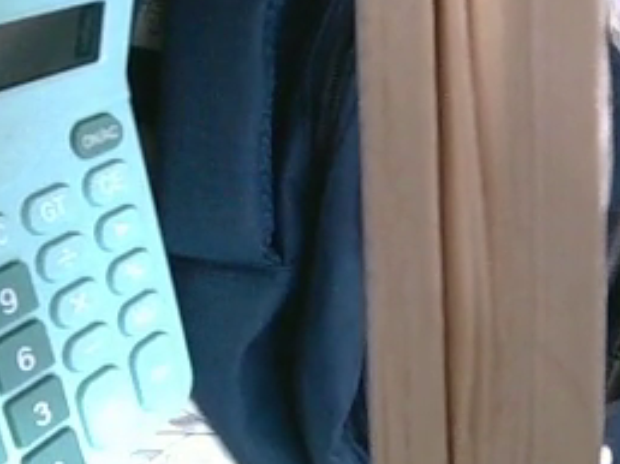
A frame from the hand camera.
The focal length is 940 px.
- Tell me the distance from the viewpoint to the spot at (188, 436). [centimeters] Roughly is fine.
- About 33 cm.
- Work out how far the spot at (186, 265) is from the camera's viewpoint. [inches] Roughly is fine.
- Looks like 12 in.
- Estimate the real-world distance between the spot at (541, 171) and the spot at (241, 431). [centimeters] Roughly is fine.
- Estimated: 29 cm.
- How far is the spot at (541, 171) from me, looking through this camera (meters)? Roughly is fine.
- It's about 0.05 m away.
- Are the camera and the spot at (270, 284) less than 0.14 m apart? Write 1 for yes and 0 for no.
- 0
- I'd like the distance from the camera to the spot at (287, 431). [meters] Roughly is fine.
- 0.34 m or so.
